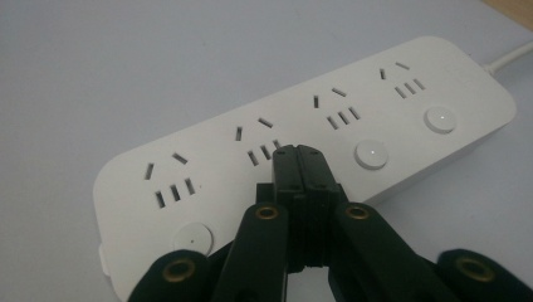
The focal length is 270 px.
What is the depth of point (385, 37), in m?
0.207
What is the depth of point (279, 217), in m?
0.069
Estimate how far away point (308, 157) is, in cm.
8.9
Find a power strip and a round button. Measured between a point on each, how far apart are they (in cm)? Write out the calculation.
Power strip: at (392, 113), depth: about 13.5 cm
Round button: at (371, 150), depth: about 12.4 cm
Gap in the image plane: about 2.3 cm
Depth gap = 13.5 - 12.4 = 1.1 cm
Distance = sqrt(gap in the image plane^2 + depth gap^2) = sqrt(2.3^2 + 1.1^2) = 2.5 cm
